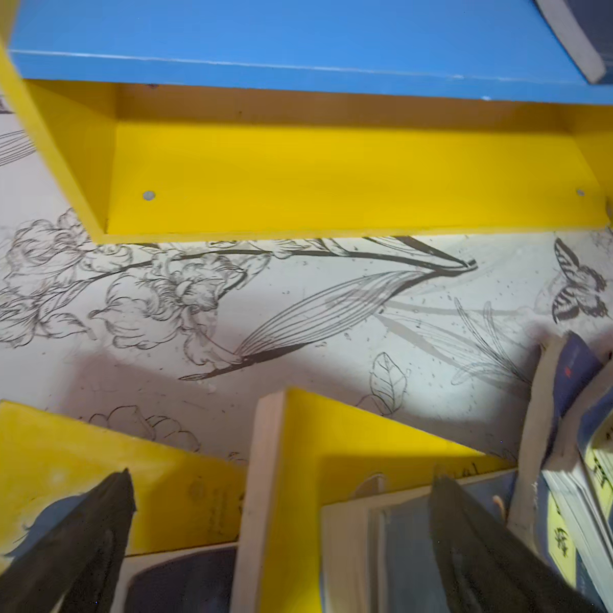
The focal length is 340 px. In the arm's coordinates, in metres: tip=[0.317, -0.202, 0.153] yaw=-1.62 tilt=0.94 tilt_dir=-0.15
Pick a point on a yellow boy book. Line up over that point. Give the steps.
Yellow boy book: at (44, 456)
Going straight down, the gripper lands at: (261, 494)
Gap right in the picture ≈ -0.102 m
Gap up in the picture ≈ 0.017 m
Picture right, in the arm's axes = (cos(yaw), sin(yaw)) = (cos(-1.62), sin(-1.62)) = (-0.049, -0.999)
Picture up, in the arm's axes = (-sin(yaw), cos(yaw)) = (0.999, -0.049)
Move = gap right × picture right + gap up × picture up = -0.102 × (-0.049, -0.999) + 0.017 × (0.999, -0.049) = (0.022, 0.101) m
New position = tip + move = (0.317, -0.202) + (0.022, 0.101) = (0.339, -0.101) m
Length of the move = √(0.022² + 0.101²) = 0.103 m
Already lined up (within 0.02 m)? 0.103 ≥ 0.02, so no
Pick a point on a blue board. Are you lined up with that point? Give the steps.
Blue board: at (484, 49)
Going straight down, the gripper lands at: (261, 494)
Gap right in the picture ≈ 0.121 m
Gap up in the picture ≈ 0.211 m
Picture right, in the arm's axes = (cos(yaw), sin(yaw)) = (cos(-1.62), sin(-1.62)) = (-0.049, -0.999)
Picture up, in the arm's axes = (-sin(yaw), cos(yaw)) = (0.999, -0.049)
Move = gap right × picture right + gap up × picture up = 0.121 × (-0.049, -0.999) + 0.211 × (0.999, -0.049) = (0.205, -0.131) m
New position = tip + move = (0.317, -0.202) + (0.205, -0.131) = (0.522, -0.333) m
Length of the move = √(0.205² + (-0.131)²) = 0.243 m
Lined up (within 0.02 m)? 0.243 ≥ 0.02, so no
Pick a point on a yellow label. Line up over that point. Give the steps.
Yellow label: at (562, 550)
Going straight down, the gripper lands at: (261, 494)
Gap right in the picture ≈ 0.163 m
Gap up in the picture ≈ -0.027 m
Picture right, in the arm's axes = (cos(yaw), sin(yaw)) = (cos(-1.62), sin(-1.62)) = (-0.049, -0.999)
Picture up, in the arm's axes = (-sin(yaw), cos(yaw)) = (0.999, -0.049)
Move = gap right × picture right + gap up × picture up = 0.163 × (-0.049, -0.999) + (-0.027) × (0.999, -0.049) = (-0.035, -0.162) m
New position = tip + move = (0.317, -0.202) + (-0.035, -0.162) = (0.282, -0.364) m
Length of the move = √((-0.035)² + (-0.162)²) = 0.166 m
Already lined up (within 0.02 m)? 0.166 ≥ 0.02, so no
